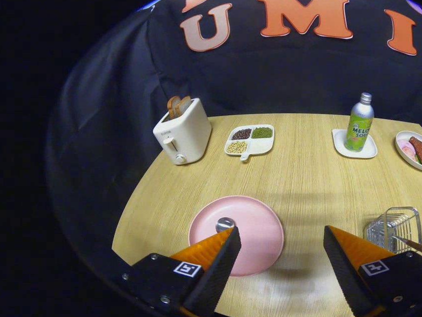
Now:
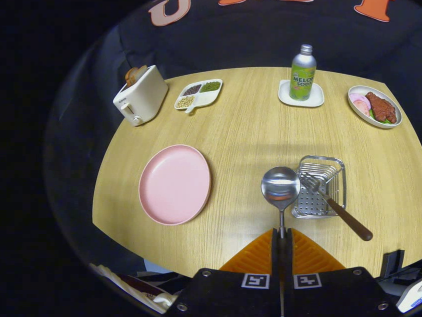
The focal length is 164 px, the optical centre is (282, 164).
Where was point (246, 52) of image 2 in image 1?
[290, 98]
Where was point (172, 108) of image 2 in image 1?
[221, 152]
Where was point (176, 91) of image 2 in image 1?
[222, 133]
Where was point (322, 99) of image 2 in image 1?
[375, 149]
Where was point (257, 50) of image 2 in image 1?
[302, 95]
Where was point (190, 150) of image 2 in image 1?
[253, 203]
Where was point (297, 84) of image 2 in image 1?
[355, 136]
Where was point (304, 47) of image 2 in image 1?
[364, 96]
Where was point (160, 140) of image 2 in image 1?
[210, 186]
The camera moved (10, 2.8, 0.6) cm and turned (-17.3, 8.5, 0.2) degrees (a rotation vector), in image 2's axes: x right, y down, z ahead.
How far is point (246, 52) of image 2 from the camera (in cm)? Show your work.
Same point in image 1: (290, 98)
Lens distortion: too large to triangulate
Estimated depth ≈ 53.7 cm
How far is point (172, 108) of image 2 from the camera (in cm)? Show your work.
Same point in image 1: (221, 152)
Lens distortion: too large to triangulate
Estimated depth ≈ 43.4 cm
